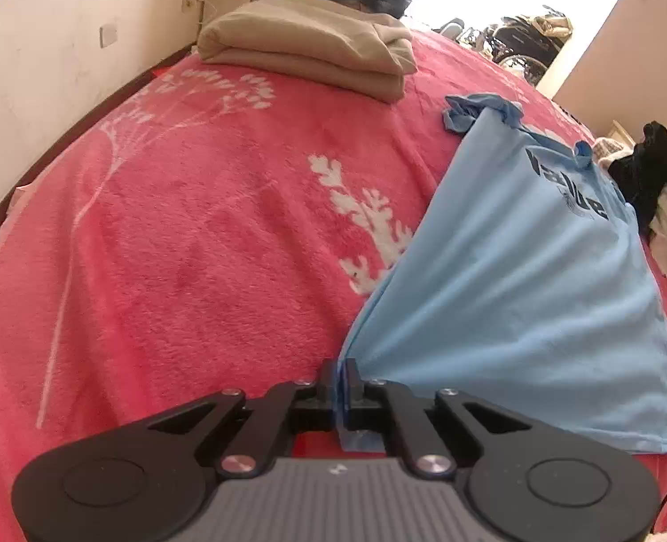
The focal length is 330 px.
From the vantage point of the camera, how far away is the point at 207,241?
0.182 meters

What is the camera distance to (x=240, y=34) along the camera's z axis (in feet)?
0.959

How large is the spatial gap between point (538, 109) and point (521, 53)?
1648mm

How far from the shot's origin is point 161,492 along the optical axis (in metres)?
0.046

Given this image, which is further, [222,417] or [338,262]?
[338,262]

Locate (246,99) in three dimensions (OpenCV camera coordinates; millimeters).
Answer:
(-81, -162, 276)

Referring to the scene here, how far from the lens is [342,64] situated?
30.7 centimetres

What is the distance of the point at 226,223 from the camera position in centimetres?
19.2

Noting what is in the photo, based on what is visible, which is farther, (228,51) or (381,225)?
(228,51)

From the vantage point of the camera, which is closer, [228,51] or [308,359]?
[308,359]

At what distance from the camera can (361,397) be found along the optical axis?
0.334ft

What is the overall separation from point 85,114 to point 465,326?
1.258m

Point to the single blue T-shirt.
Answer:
[525,271]

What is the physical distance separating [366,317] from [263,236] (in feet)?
0.264

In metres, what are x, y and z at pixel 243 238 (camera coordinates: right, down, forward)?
(-0.053, -0.019, 0.191)

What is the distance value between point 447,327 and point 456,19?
8.761 feet

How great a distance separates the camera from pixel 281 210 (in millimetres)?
209

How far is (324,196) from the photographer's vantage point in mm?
227
